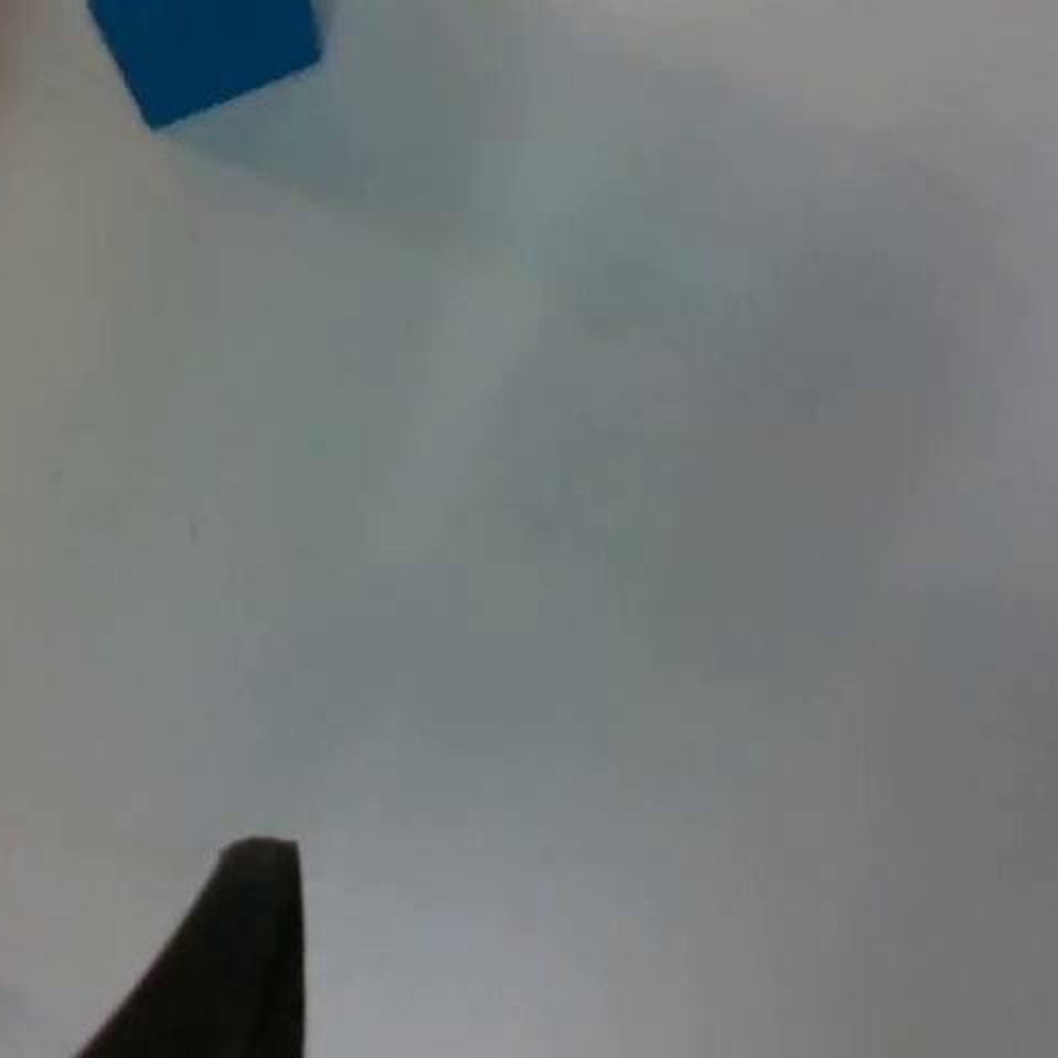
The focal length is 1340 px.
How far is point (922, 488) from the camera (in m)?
0.313
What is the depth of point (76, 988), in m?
0.300
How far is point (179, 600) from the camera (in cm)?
31.8
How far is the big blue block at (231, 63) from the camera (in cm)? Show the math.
Actual size ≈ 5.0 cm
Endpoints: (117, 63), (314, 63)
Size in pixels = 314 - 117 = 197 px
Depth = focal length × actual size / size in pixels = 1340 × 5.0 / 197 = 34.0 cm
